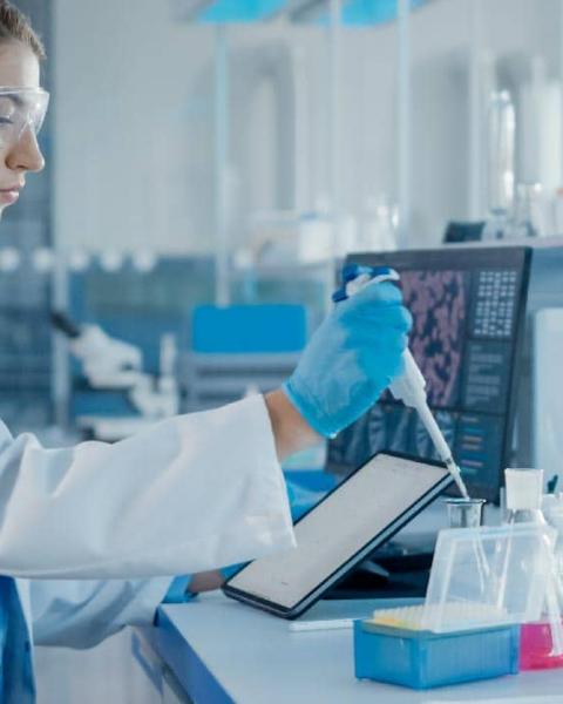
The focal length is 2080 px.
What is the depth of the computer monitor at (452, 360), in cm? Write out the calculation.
Endpoints: (473, 247), (473, 497)
Physical size ≈ 28.4 cm
Size in pixels = 497 - 247 = 250 px
Distance from the camera = focal length * physical size / size in pixels = 2080 * 28.4 / 250 = 236.3 cm
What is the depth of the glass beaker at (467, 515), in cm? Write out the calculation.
Endpoints: (446, 512), (484, 512)
Physical size ≈ 3.5 cm
Size in pixels = 484 - 446 = 38 px
Distance from the camera = focal length * physical size / size in pixels = 2080 * 3.5 / 38 = 191.6 cm
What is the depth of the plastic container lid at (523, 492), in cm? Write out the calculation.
Endpoints: (523, 468), (523, 510)
Physical size ≈ 3.8 cm
Size in pixels = 510 - 468 = 42 px
Distance from the camera = focal length * physical size / size in pixels = 2080 * 3.8 / 42 = 188.2 cm
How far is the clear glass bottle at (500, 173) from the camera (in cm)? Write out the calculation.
Endpoints: (504, 88), (499, 239)
Physical size ≈ 24.2 cm
Size in pixels = sqrt((504 - 499)^2 + (239 - 88)^2) = 151 px
Distance from the camera = focal length * physical size / size in pixels = 2080 * 24.2 / 151 = 333.4 cm
